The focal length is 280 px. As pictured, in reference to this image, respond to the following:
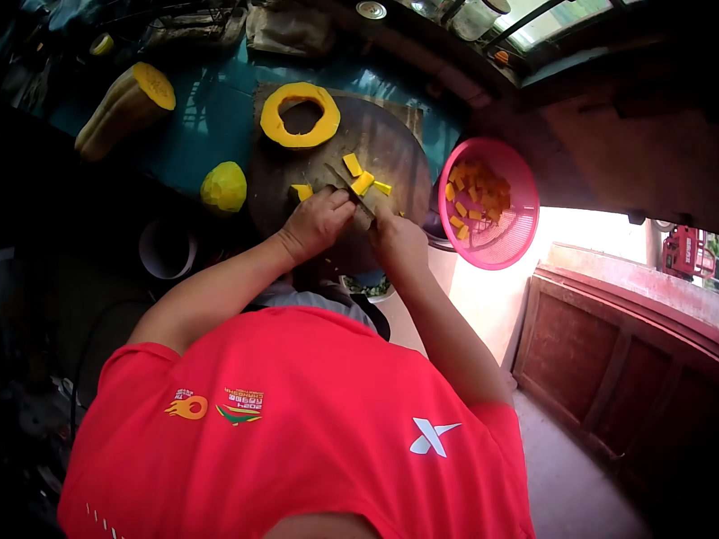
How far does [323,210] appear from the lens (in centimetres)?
38.5

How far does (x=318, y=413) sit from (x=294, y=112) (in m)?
0.477

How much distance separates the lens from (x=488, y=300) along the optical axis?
5.477 feet

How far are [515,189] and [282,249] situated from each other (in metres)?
0.668

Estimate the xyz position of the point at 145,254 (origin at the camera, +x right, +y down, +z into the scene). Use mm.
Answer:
(-825, -64, 833)

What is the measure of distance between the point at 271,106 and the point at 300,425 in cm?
46.5

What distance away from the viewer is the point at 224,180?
41.2 cm

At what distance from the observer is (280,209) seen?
0.467 metres

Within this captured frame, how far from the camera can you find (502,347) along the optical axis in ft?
5.142

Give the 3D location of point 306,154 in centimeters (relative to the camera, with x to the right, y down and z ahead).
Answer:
(-9.2, -20.5, 45.4)

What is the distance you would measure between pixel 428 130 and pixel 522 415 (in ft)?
5.909

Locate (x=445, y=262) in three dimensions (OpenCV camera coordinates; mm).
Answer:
(424, -34, 1315)

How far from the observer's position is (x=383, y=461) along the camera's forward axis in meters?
0.156

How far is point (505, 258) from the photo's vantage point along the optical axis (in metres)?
0.650

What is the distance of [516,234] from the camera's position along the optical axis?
0.664 meters

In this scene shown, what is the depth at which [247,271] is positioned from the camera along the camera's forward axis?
339 millimetres

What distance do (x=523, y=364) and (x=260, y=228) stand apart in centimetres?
181.6
